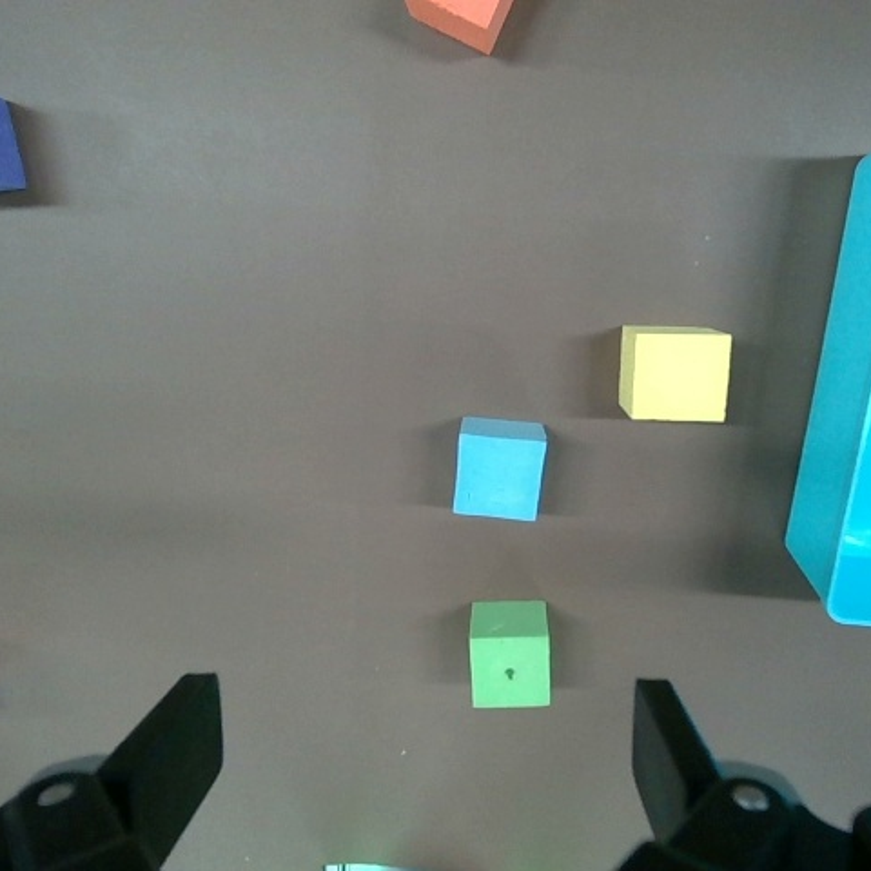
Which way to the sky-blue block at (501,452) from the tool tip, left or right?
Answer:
Hmm, right.
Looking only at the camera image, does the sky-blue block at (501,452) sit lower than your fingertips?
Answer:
No.
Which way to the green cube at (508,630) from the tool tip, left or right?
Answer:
Hmm, right.
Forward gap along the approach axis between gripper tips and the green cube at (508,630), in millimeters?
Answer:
Estimated 360 millimeters.
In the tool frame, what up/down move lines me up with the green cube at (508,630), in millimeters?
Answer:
It's 130 millimeters down.
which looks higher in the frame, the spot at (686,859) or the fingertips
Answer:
In the frame, the fingertips appear higher than the spot at (686,859).
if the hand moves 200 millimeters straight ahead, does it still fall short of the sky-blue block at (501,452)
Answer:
Yes
